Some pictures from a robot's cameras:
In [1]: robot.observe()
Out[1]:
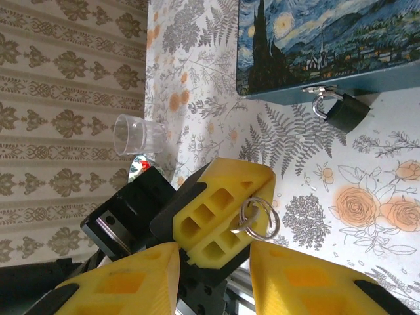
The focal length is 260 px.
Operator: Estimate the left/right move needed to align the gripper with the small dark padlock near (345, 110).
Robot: Just about 12.5 centimeters right.
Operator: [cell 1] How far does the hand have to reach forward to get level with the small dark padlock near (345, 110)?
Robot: Around 16.4 centimeters to go.
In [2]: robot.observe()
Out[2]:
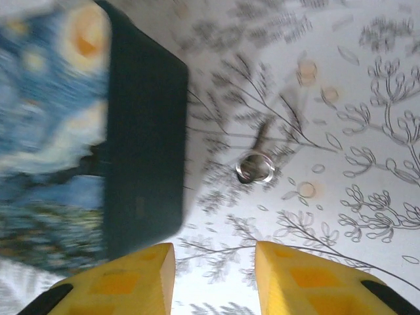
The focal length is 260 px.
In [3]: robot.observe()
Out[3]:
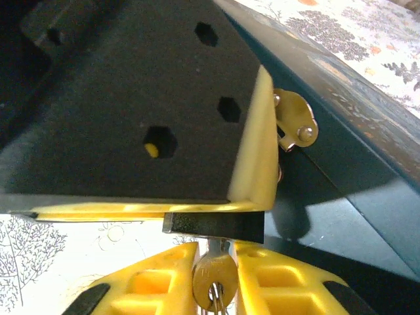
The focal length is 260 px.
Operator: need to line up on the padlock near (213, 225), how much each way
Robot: Shift 0.1 centimeters left and 2.5 centimeters up.
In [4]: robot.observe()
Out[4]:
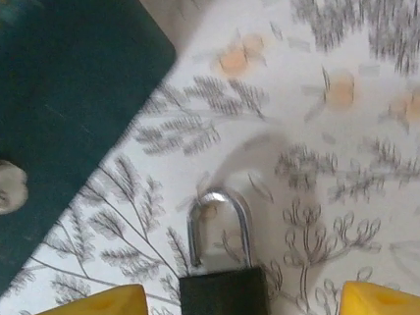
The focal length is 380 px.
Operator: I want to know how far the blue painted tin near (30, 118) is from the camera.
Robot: It's 12.4 centimeters away.
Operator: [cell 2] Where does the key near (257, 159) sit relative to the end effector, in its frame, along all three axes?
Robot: 2.8 centimeters right, 0.3 centimeters up and 7.3 centimeters forward in the hand's frame.
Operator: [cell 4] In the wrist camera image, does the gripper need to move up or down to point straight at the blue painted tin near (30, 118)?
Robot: Up in the wrist-cam view.
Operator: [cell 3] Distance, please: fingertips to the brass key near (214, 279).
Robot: 2.3 centimeters in a straight line.
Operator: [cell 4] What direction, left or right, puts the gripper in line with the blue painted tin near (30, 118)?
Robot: Left!
